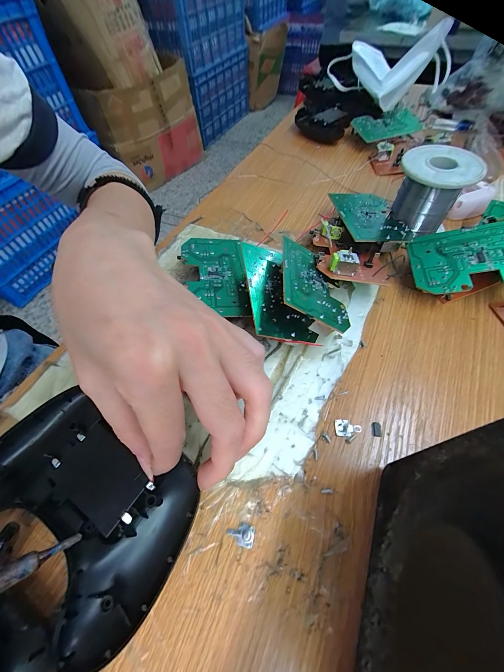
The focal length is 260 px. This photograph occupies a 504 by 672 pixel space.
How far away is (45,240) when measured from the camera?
400mm

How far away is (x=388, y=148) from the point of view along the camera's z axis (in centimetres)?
33.2

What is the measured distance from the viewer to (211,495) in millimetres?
152

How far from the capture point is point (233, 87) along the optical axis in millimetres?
1881

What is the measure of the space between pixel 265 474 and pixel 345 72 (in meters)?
0.573

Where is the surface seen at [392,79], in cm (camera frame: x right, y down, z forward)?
(19.4, -35.2, 36.4)

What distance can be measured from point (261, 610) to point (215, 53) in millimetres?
2426

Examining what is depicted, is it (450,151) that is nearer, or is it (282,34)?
(450,151)

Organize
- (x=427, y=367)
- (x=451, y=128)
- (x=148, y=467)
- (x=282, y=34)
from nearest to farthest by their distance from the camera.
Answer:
(x=148, y=467)
(x=427, y=367)
(x=451, y=128)
(x=282, y=34)

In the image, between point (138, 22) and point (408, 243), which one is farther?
point (138, 22)

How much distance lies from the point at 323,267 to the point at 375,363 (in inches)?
3.31

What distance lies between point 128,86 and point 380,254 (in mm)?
1671

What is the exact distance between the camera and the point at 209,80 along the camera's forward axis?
5.588 feet

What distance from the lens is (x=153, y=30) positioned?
4.705 feet

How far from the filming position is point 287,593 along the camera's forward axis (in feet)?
0.425

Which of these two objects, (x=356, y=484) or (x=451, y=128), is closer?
(x=356, y=484)

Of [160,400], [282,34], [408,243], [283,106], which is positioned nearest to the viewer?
[160,400]

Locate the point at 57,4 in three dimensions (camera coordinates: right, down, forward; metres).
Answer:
(-0.782, -1.330, 1.063)

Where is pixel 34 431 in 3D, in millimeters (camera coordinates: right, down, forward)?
(-138, 61, 168)

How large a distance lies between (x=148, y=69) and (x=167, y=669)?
194.1 cm

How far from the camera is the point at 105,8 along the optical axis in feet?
3.761

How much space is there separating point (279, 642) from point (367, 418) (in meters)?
0.118

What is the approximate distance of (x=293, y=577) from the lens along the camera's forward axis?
13.3cm
